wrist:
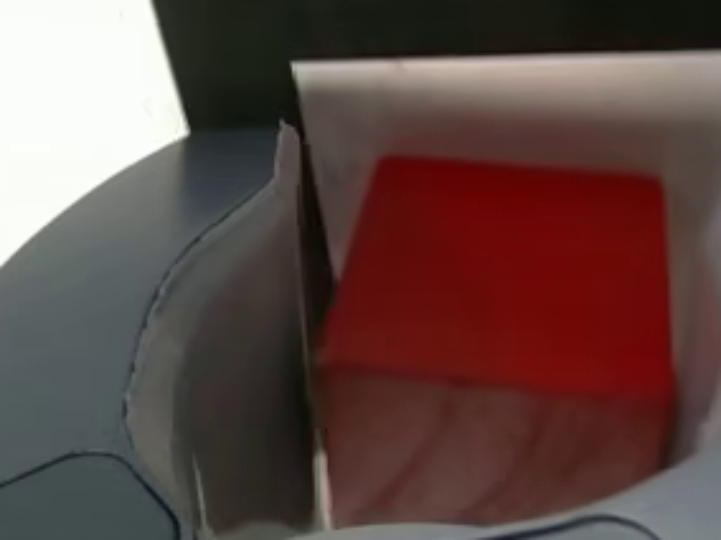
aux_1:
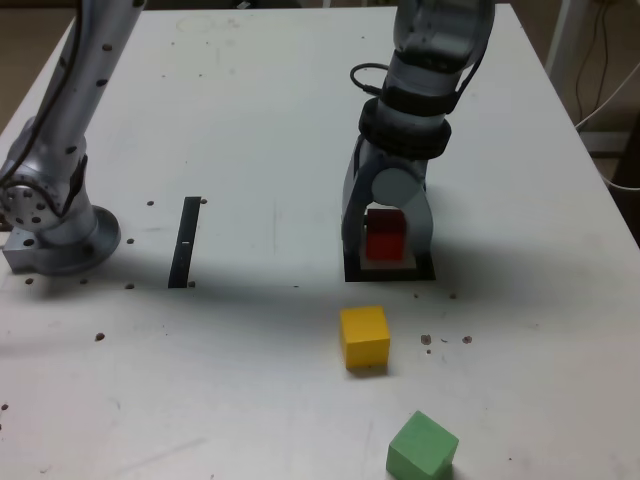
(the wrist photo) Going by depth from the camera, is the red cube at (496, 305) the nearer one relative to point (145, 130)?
yes
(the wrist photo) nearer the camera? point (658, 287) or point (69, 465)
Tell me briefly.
Looks like point (69, 465).
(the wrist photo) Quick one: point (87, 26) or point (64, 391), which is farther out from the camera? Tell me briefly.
Farther: point (87, 26)
